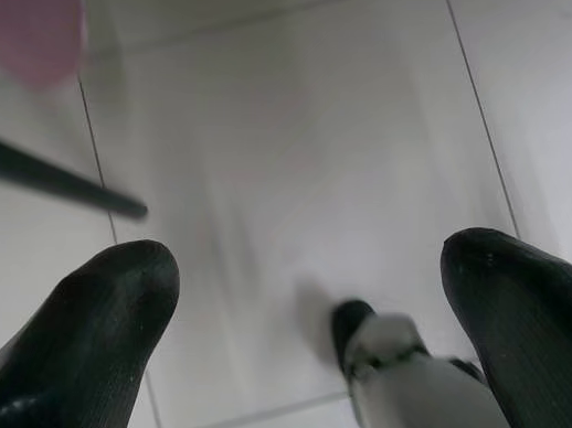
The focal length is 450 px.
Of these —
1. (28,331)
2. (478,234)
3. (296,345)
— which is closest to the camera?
(28,331)

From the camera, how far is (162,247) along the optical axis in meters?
0.098

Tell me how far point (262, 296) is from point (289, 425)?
0.178m

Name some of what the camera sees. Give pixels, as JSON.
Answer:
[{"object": "floor tiles", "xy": [278, 124]}]

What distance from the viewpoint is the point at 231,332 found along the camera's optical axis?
0.616 meters

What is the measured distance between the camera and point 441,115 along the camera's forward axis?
66.1 centimetres

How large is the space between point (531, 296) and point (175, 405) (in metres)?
0.618

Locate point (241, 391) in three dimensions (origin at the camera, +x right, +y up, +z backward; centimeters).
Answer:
(-6.1, -24.4, -60.6)

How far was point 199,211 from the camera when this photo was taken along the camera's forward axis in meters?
0.641

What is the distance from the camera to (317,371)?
608 millimetres

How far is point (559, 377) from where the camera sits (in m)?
0.066

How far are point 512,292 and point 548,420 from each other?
0.020m

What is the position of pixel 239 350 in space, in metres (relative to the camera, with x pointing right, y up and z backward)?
(-0.065, -0.189, -0.614)

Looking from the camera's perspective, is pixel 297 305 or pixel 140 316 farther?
pixel 297 305

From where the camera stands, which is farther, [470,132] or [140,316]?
[470,132]

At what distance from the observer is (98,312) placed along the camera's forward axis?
0.067m

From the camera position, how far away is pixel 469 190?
641 mm

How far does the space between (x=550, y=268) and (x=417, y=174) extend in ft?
1.948
